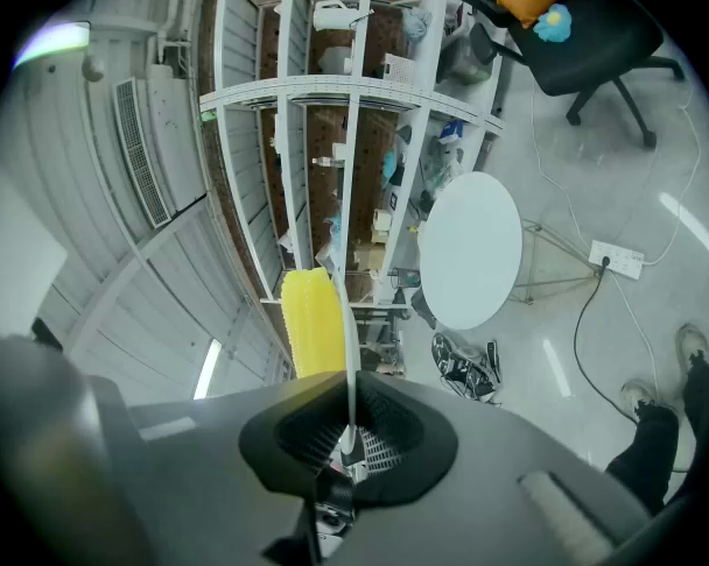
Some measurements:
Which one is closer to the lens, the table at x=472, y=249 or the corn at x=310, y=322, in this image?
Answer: Pretty sure it's the corn.
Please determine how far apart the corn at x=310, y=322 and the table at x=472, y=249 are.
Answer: Roughly 48.3 centimetres in a straight line.
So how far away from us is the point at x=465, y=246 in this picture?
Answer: 45.6 centimetres or so.
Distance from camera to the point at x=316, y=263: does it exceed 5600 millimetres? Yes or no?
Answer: No
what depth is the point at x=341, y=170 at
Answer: That's 106.3 centimetres.
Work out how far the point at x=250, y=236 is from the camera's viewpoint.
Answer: 133.1 centimetres.
